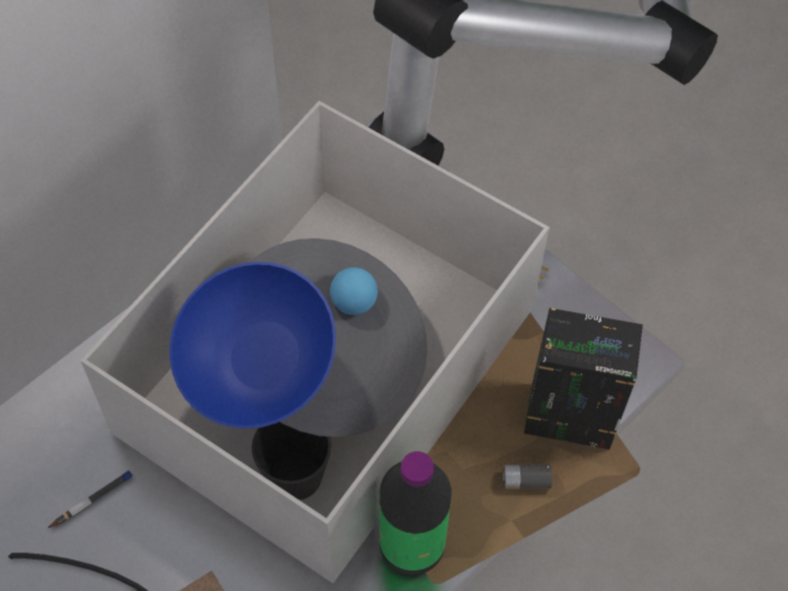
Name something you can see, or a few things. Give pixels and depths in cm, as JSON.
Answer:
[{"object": "box", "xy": [583, 377], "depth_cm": 127.7}, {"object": "bowl", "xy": [252, 345], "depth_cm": 131.5}]

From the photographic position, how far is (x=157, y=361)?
140.6 centimetres

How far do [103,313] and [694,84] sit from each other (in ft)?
4.587

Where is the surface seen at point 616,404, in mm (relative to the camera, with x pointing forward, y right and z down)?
(1311, 227, 111)

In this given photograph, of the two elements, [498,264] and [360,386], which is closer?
[360,386]

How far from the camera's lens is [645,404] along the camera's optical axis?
1446 mm

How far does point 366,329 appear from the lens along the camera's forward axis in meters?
1.397

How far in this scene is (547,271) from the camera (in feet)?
4.971

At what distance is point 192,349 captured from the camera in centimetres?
130.0

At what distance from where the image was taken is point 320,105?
143.2cm

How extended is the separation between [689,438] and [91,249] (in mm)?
1108

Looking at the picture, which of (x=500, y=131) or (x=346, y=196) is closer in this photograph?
(x=346, y=196)

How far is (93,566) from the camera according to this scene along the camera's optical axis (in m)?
1.323

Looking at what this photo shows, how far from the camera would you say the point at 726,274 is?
2.437 m

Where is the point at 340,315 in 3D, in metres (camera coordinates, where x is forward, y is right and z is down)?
(1.394, -0.058, 0.022)

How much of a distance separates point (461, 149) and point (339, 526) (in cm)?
146.9

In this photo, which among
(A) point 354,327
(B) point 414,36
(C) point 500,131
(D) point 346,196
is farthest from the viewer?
(C) point 500,131

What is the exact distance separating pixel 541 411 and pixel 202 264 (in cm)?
39.5
